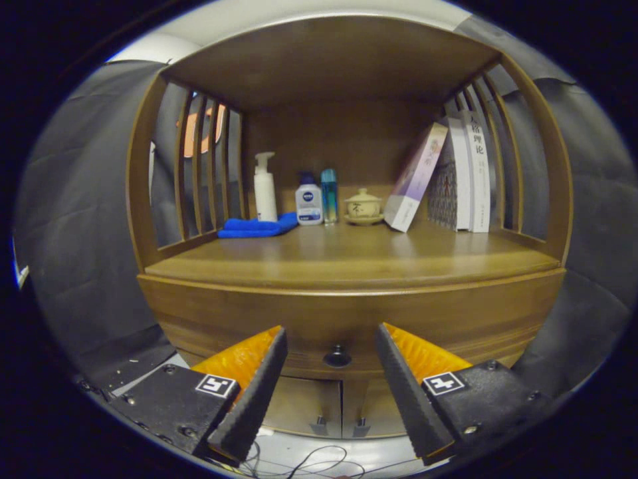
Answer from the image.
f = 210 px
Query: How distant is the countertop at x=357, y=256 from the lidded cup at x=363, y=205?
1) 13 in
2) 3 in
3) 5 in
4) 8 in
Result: 4) 8 in
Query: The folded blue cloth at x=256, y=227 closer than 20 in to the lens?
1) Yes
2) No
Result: 1) Yes
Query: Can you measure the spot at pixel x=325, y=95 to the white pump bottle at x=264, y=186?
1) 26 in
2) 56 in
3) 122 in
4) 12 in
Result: 4) 12 in
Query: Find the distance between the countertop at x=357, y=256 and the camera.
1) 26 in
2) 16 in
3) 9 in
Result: 3) 9 in
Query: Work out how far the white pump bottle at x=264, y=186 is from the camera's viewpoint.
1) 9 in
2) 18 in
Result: 2) 18 in
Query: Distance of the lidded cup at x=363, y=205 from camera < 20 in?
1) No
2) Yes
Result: 2) Yes
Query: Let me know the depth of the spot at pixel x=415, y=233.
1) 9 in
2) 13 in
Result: 2) 13 in
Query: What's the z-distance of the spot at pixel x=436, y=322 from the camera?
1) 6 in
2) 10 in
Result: 1) 6 in
